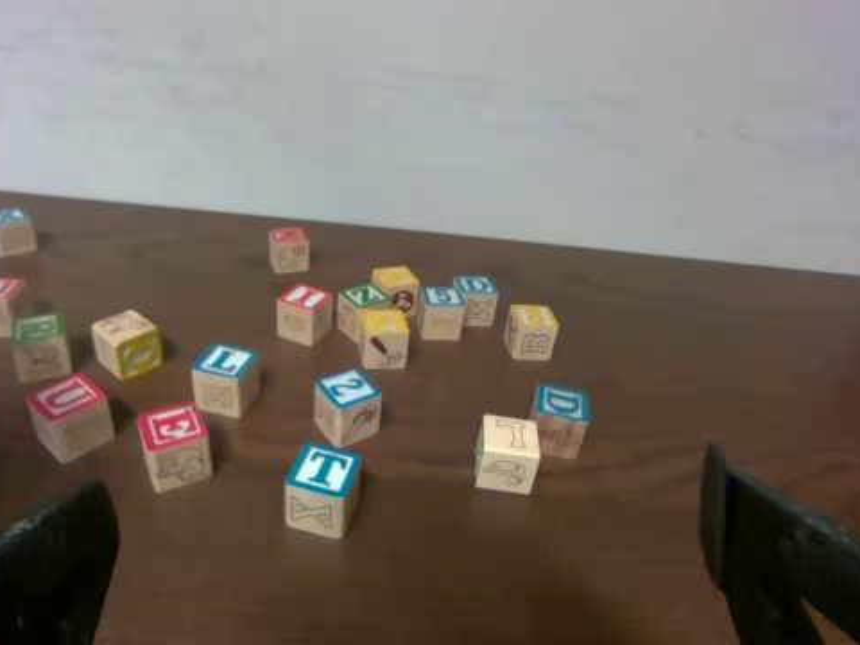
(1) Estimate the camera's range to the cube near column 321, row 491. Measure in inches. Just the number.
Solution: 10.7
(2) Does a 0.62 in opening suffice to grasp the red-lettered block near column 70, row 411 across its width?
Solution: No
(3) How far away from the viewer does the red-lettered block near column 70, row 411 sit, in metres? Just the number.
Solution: 0.299
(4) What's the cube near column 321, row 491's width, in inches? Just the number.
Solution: 1.3
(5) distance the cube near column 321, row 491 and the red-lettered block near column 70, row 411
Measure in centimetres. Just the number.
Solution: 14.1
